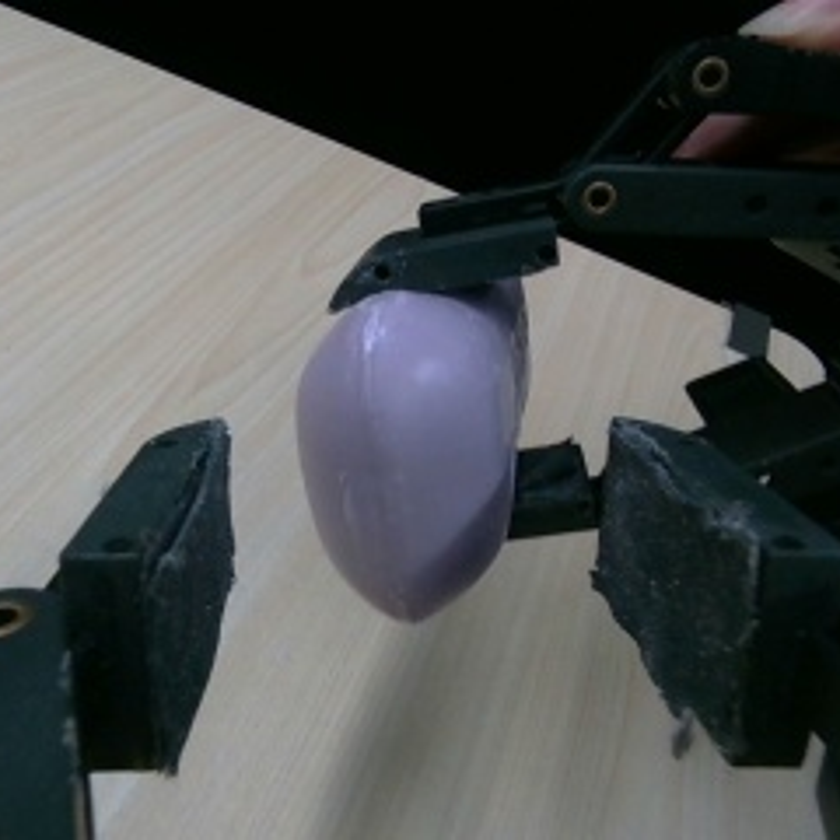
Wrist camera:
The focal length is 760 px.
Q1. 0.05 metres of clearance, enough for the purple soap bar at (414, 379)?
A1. yes

